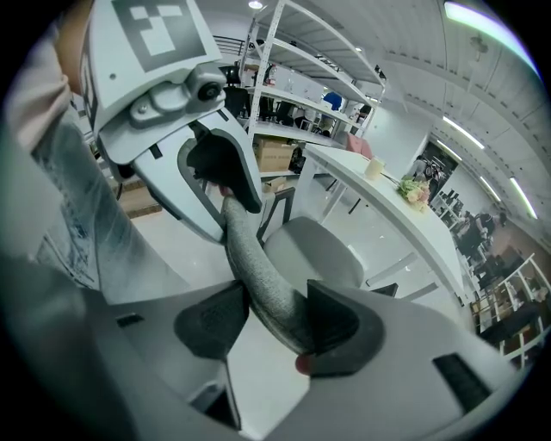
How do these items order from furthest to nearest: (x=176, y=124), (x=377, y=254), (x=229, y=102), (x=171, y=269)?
(x=377, y=254)
(x=229, y=102)
(x=171, y=269)
(x=176, y=124)

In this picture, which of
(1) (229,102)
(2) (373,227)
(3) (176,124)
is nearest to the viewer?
(3) (176,124)

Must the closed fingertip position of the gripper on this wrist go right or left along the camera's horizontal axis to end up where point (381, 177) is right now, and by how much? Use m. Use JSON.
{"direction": "right", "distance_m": 0.509}

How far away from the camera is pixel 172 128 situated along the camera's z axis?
0.071m

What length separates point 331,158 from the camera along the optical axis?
0.463 meters

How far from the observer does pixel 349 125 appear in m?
2.025

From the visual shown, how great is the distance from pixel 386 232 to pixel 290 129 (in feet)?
6.419

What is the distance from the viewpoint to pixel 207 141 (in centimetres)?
11.2

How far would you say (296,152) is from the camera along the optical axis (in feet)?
5.071

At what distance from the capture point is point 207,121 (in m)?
0.094

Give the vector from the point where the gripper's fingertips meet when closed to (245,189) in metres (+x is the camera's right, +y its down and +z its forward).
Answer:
(-0.027, -0.084, 0.030)

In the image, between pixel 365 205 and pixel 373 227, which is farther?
pixel 365 205

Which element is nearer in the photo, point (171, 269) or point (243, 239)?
point (243, 239)

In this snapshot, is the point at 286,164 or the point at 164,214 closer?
the point at 164,214

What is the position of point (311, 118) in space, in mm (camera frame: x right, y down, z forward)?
(1045, -3015, 3329)

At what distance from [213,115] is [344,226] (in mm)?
1586

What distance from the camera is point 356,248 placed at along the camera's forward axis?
4.023 ft

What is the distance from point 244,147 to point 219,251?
3.004 ft

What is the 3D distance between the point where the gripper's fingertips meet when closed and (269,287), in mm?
17

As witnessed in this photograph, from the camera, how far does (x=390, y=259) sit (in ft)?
4.007

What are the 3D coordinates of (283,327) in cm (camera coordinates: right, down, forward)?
(0.5, 7.5, 7.3)

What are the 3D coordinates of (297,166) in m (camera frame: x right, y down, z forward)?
(0.262, -0.647, 1.584)

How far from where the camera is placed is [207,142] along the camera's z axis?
0.113 m

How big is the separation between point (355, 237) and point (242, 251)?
5.096 ft

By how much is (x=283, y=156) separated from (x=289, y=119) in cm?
326.6

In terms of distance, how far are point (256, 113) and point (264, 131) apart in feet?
0.635

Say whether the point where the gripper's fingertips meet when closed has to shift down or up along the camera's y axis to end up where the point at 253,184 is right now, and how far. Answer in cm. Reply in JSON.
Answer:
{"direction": "up", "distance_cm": 8.8}
